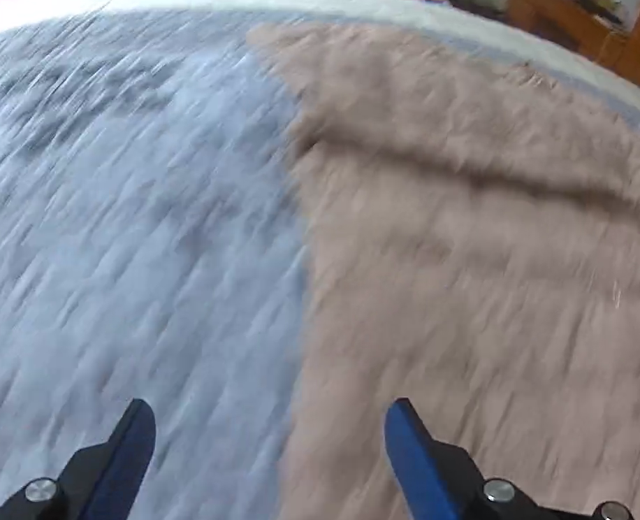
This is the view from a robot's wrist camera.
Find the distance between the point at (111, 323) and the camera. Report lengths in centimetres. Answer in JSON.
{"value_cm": 19.8}
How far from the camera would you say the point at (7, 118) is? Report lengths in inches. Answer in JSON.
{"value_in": 11.7}
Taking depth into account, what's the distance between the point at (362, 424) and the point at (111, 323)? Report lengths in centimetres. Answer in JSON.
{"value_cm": 13.3}
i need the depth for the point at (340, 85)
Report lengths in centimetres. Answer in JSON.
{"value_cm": 37.5}
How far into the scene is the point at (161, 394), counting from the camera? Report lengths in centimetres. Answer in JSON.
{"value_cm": 18.0}
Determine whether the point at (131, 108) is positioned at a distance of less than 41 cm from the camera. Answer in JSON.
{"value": true}
